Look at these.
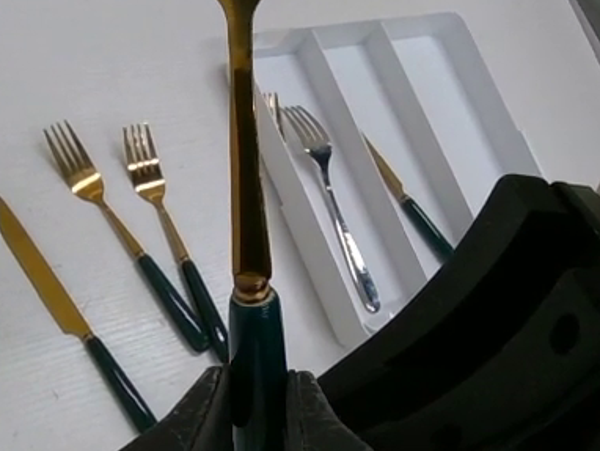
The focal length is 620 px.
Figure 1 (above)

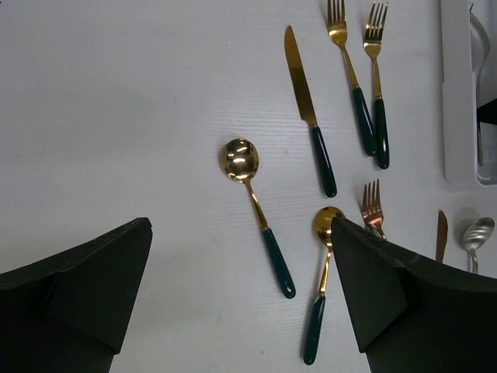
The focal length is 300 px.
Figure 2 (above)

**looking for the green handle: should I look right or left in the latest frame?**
Right.

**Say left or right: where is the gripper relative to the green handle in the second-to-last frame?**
Right.

